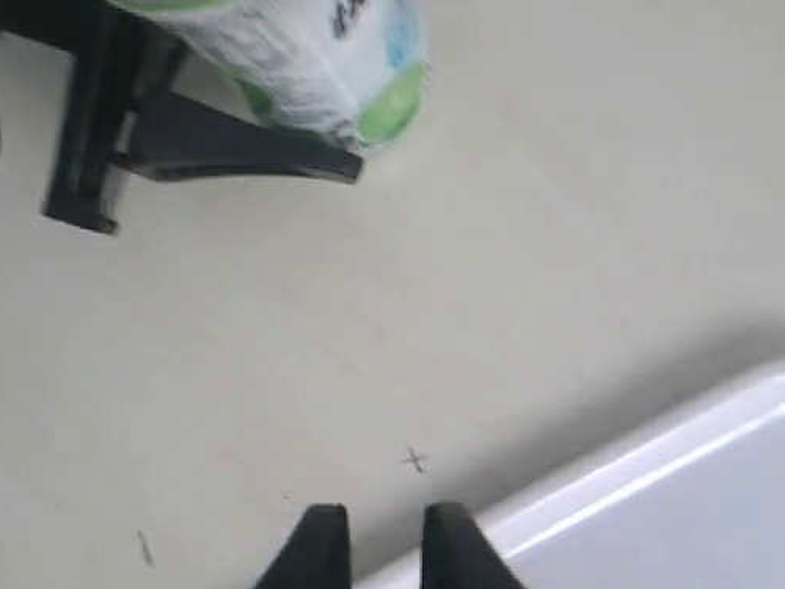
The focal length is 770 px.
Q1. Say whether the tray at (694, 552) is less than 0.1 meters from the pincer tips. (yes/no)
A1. no

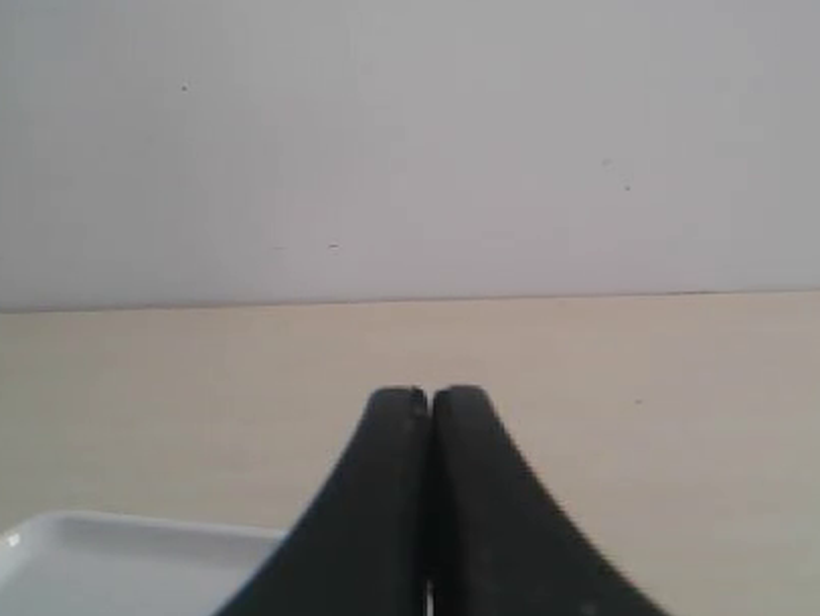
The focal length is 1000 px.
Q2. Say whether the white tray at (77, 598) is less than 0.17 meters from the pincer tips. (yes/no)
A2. no

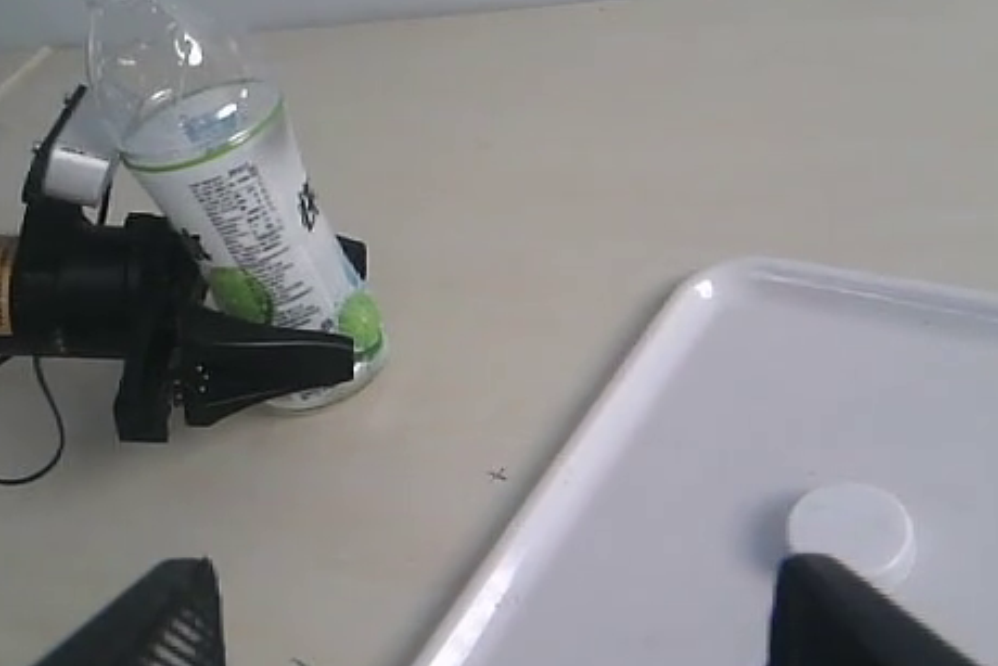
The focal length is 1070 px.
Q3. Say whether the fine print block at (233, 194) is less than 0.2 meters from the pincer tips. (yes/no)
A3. no

